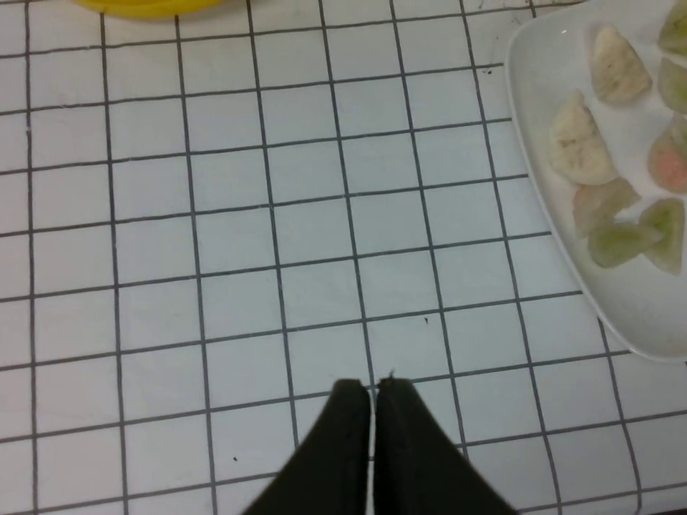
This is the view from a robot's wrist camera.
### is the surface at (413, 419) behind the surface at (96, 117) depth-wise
Nope

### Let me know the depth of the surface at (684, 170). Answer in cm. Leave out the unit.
39.0

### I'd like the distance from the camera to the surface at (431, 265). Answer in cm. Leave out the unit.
39.4

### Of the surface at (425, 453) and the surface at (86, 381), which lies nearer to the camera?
surface at (425, 453)

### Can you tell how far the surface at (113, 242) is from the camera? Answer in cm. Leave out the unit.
39.1

